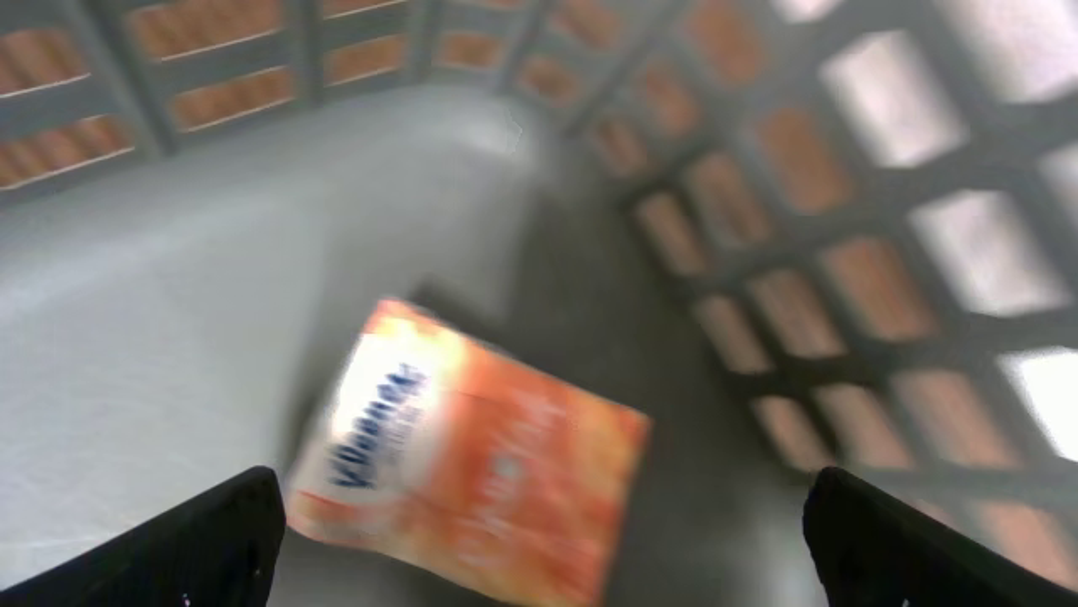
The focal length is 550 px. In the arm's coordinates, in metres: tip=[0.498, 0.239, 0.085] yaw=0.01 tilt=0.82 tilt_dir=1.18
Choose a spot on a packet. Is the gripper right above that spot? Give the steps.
Packet: at (465, 466)
Where the gripper would land: (479, 489)
Offset right in the picture ≈ -0.004 m
Offset up in the picture ≈ 0.005 m
Picture right, in the arm's axes = (cos(yaw), sin(yaw)) = (cos(0.01), sin(0.01)) = (1.000, 0.010)
Picture up, in the arm's axes = (-sin(yaw), cos(yaw)) = (-0.010, 1.000)
Move = offset right × picture right + offset up × picture up = -0.004 × (1.000, 0.010) + 0.005 × (-0.010, 1.000) = (-0.004, 0.005) m
Target = tip + move = (0.498, 0.239) + (-0.004, 0.005) = (0.494, 0.244) m
Distance to move = √((-0.004)² + 0.005²) = 0.006 m
Lined up (within 0.02 m)? 0.006 < 0.02, so yes
